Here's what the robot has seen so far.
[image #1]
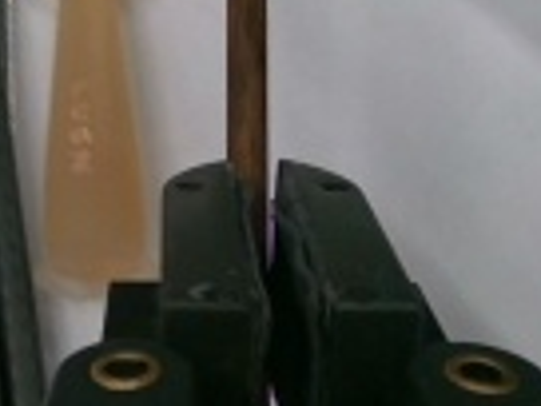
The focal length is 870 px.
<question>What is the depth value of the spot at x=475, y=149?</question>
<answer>168 millimetres</answer>
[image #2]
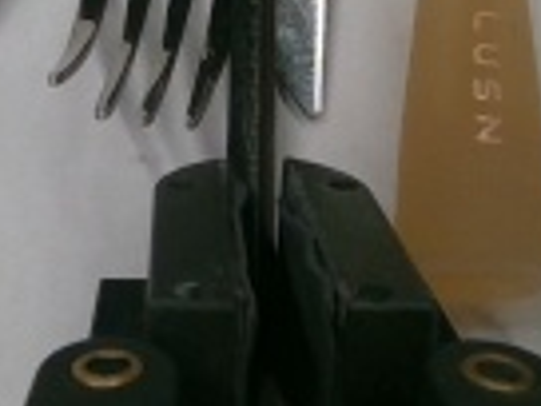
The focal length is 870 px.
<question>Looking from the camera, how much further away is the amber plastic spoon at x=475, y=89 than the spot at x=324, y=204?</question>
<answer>21 millimetres</answer>
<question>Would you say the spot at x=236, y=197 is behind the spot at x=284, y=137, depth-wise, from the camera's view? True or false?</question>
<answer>False</answer>
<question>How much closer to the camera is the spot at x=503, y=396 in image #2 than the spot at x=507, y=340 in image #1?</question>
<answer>86 millimetres</answer>
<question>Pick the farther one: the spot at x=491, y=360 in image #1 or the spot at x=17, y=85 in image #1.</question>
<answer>The spot at x=17, y=85 in image #1</answer>
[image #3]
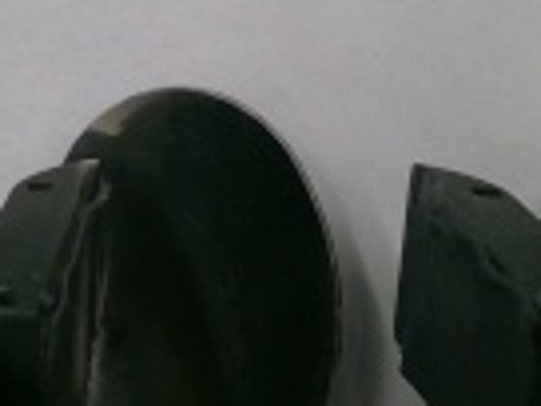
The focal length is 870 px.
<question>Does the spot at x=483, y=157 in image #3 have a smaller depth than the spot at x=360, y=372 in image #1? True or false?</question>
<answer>False</answer>
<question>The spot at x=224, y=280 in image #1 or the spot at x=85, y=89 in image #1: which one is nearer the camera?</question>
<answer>The spot at x=224, y=280 in image #1</answer>
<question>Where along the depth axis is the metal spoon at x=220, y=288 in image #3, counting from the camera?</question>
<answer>87 millimetres</answer>
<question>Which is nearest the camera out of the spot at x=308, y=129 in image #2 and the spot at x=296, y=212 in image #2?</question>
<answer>The spot at x=296, y=212 in image #2</answer>
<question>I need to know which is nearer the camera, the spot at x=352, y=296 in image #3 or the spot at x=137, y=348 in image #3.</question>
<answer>The spot at x=137, y=348 in image #3</answer>
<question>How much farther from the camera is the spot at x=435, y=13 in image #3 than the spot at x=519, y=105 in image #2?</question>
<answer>24 millimetres</answer>
